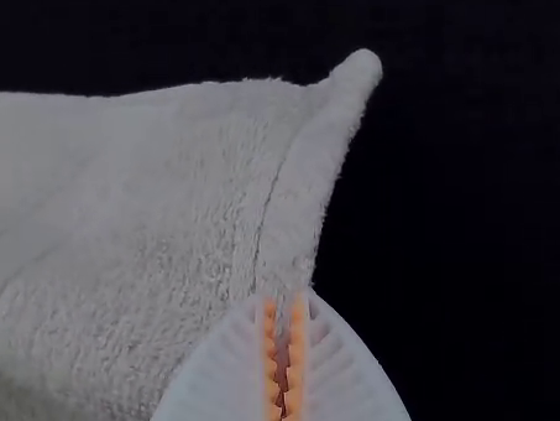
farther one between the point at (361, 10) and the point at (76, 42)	The point at (76, 42)
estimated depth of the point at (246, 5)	9.3 inches
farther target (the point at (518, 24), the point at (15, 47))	The point at (15, 47)
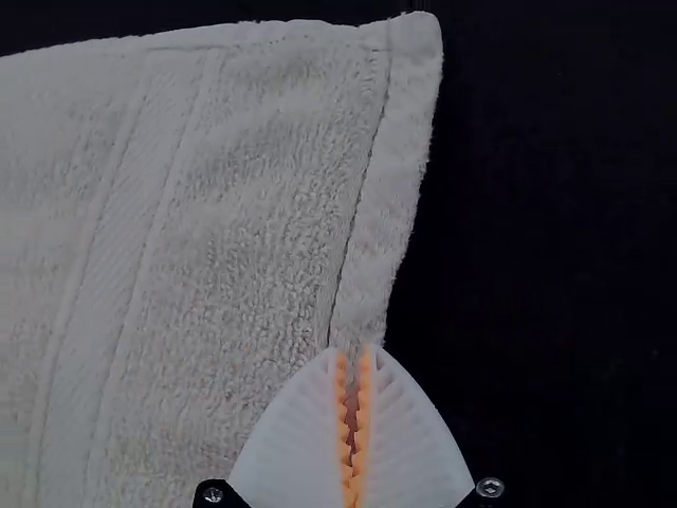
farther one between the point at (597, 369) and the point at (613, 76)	The point at (613, 76)
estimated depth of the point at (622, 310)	5.1 inches
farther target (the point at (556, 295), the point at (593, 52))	The point at (593, 52)
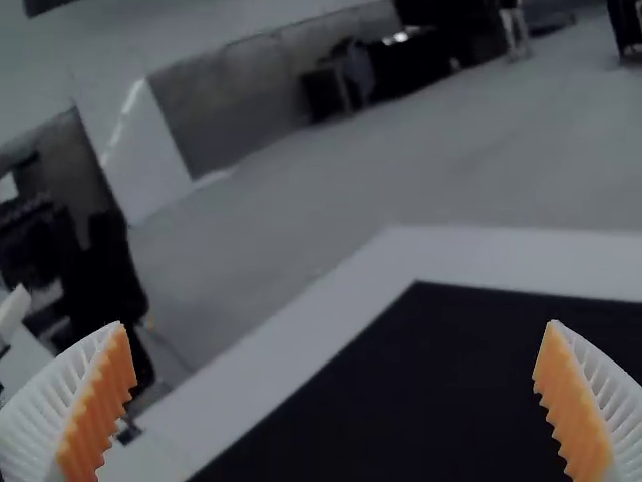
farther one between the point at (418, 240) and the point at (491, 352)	The point at (418, 240)
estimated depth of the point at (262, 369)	37.4 inches
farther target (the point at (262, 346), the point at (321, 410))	The point at (262, 346)
